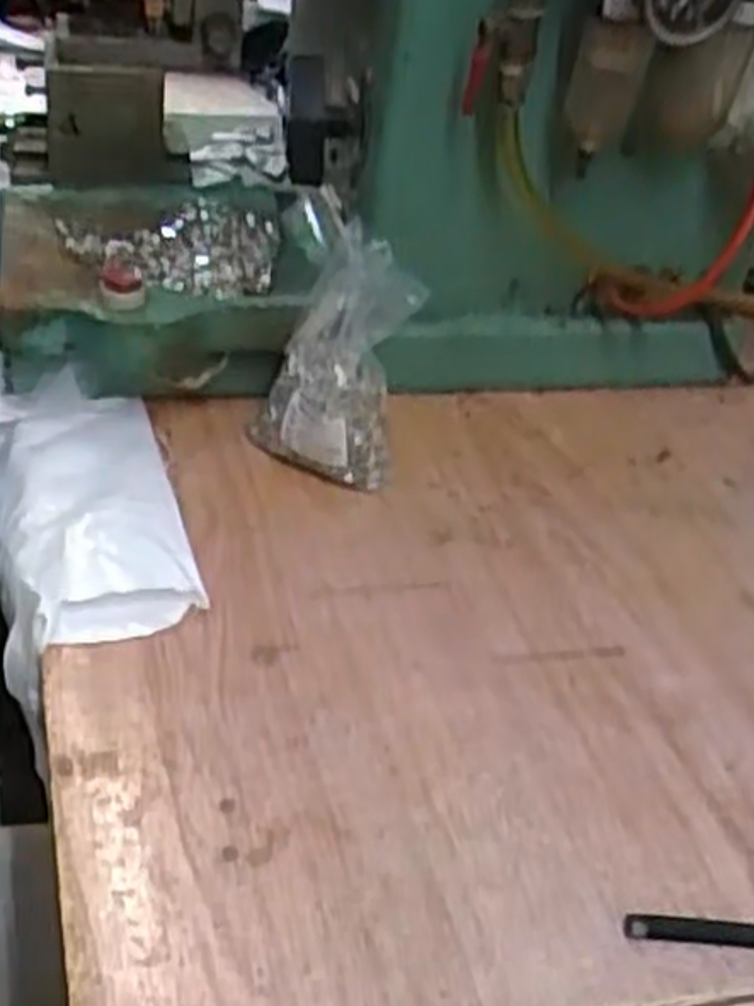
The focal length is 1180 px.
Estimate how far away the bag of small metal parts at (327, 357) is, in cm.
59.4
